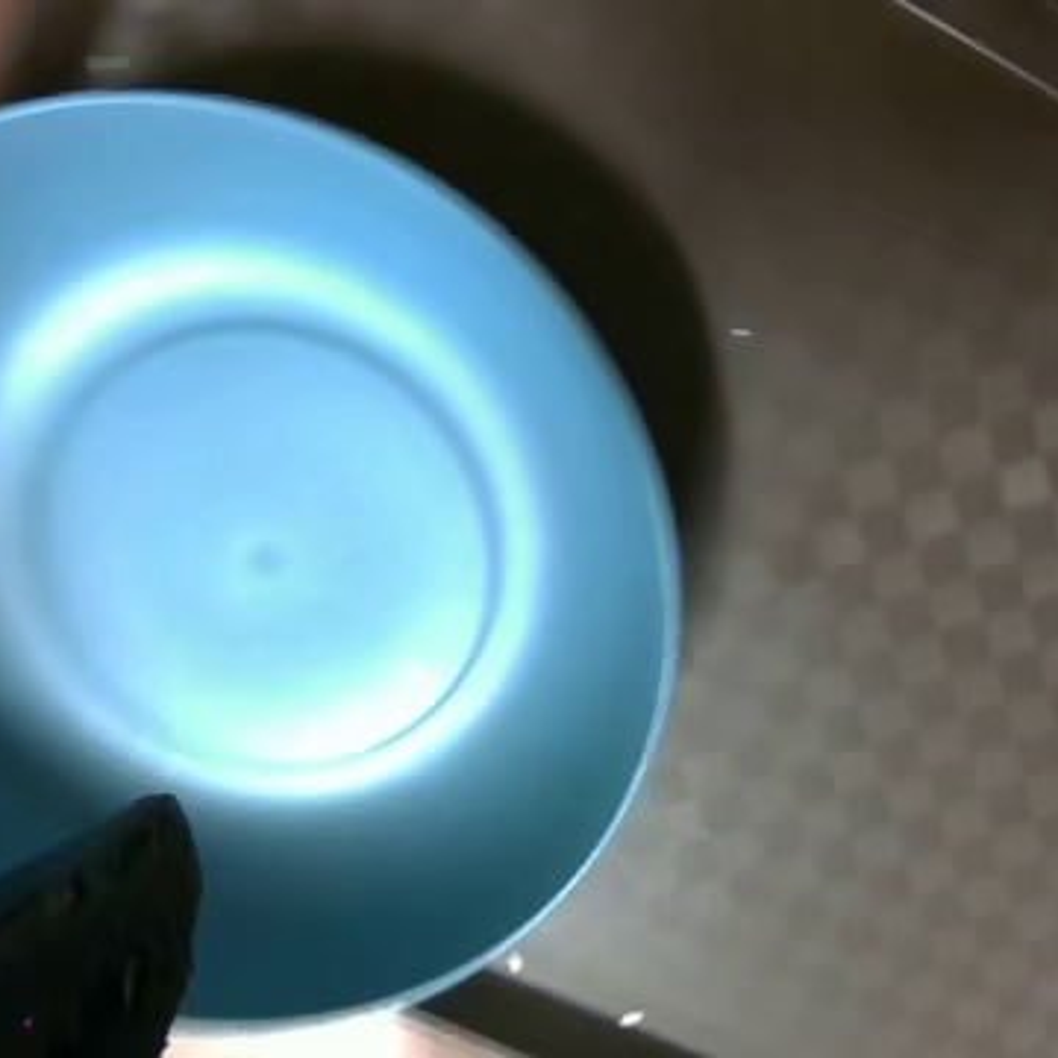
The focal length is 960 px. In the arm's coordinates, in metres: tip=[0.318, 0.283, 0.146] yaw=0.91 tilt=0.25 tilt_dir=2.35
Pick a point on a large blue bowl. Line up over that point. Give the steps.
Large blue bowl: at (192, 518)
Spot straight below the gripper: (621, 581)
Error right in the picture ≈ -0.107 m
Error up in the picture ≈ 0.009 m
Picture right, in the arm's axes = (cos(yaw), sin(yaw)) = (cos(0.91), sin(0.91)) = (0.614, 0.790)
Picture up, in the arm's axes = (-sin(yaw), cos(yaw)) = (-0.790, 0.614)
Move = error right × picture right + error up × picture up = -0.107 × (0.614, 0.790) + 0.009 × (-0.790, 0.614) = (-0.073, -0.079) m
Goal = tip + move = (0.318, 0.283) + (-0.073, -0.079) = (0.245, 0.204) m
Distance to move = √((-0.073)² + (-0.079)²) = 0.108 m
Lined up before the move (within 0.02 m)? 0.108 ≥ 0.02, so no
